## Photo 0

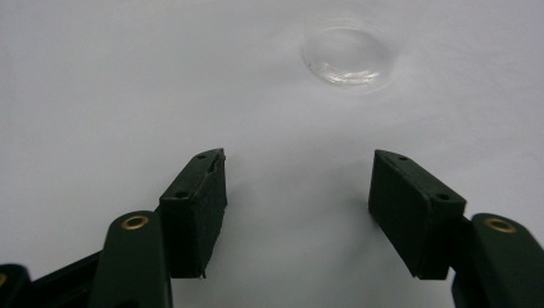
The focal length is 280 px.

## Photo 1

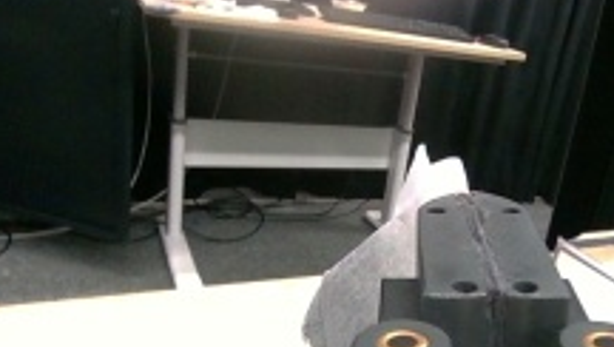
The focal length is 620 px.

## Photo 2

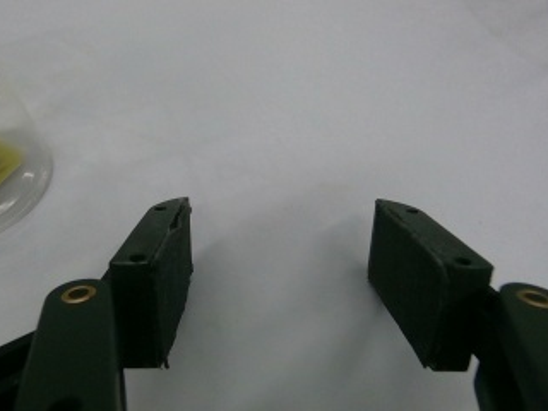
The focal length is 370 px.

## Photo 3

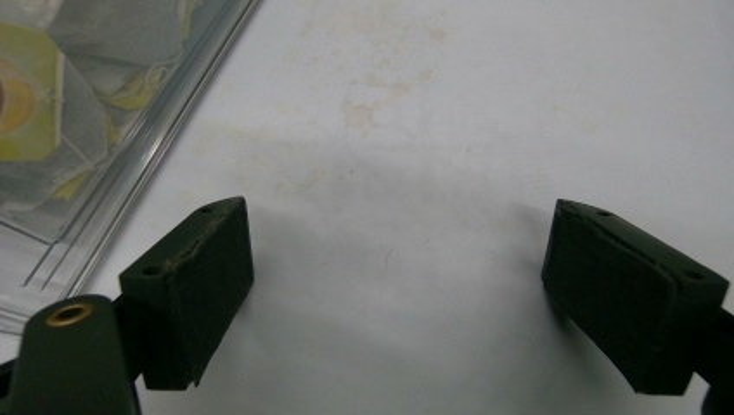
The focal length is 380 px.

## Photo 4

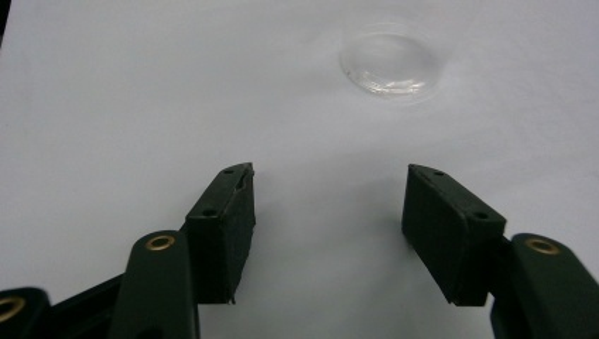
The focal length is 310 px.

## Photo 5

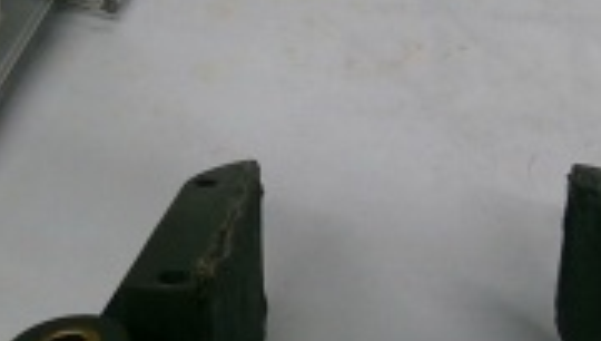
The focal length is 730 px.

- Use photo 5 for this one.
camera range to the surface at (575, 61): 14 centimetres
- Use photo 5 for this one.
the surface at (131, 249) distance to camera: 10 centimetres
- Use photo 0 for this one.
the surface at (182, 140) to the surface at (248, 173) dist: 3 centimetres
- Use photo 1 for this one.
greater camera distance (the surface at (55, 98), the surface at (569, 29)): the surface at (569, 29)
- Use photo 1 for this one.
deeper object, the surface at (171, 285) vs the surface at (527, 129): the surface at (527, 129)
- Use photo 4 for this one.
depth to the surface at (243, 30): 17 centimetres
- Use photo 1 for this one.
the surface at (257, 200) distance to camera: 229 centimetres
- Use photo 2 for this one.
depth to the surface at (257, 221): 12 centimetres
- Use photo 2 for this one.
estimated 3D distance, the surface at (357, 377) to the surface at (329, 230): 4 centimetres
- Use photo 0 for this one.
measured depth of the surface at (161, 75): 15 centimetres
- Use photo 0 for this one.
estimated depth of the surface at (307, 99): 14 centimetres
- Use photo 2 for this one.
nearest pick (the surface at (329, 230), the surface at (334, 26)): the surface at (329, 230)
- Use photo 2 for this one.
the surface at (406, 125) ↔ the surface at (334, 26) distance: 7 centimetres
